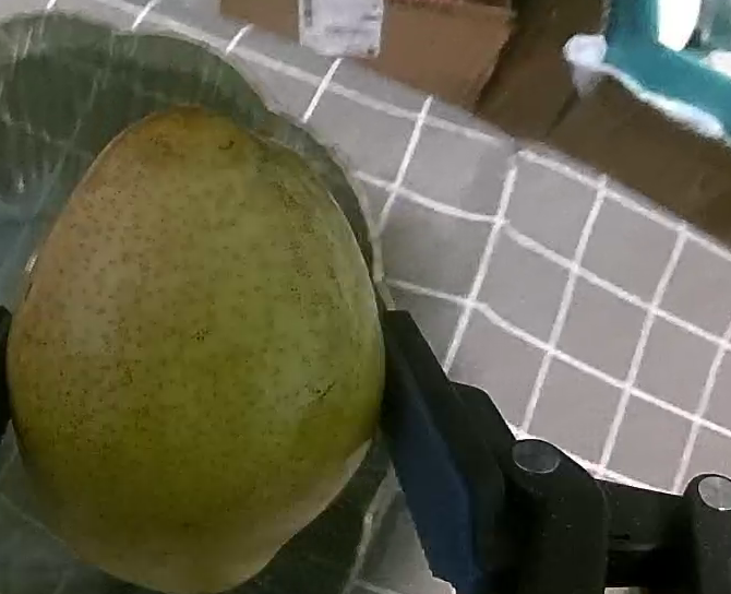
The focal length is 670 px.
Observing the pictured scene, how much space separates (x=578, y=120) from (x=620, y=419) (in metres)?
0.23

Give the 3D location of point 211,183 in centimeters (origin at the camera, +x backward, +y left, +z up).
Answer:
(-8.9, 2.1, 1.5)

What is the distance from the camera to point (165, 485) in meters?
0.09

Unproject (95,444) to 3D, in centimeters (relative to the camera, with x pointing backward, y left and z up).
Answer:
(-8.5, 3.5, -2.1)

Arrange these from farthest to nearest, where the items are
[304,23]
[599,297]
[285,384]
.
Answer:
[304,23], [599,297], [285,384]

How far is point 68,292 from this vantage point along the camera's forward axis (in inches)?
3.40

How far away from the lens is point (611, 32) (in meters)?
0.37

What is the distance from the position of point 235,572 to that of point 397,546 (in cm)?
11.5

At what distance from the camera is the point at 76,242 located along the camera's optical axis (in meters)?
0.09

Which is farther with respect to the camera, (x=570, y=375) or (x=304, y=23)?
(x=304, y=23)

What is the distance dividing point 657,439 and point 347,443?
0.640ft

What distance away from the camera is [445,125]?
0.25 metres

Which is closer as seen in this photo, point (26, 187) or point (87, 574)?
point (87, 574)

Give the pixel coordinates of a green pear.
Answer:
(195, 354)

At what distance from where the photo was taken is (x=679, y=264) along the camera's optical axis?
0.832ft

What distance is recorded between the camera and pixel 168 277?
0.277 feet

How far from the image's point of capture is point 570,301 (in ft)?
0.81

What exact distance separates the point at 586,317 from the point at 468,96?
17.39 inches
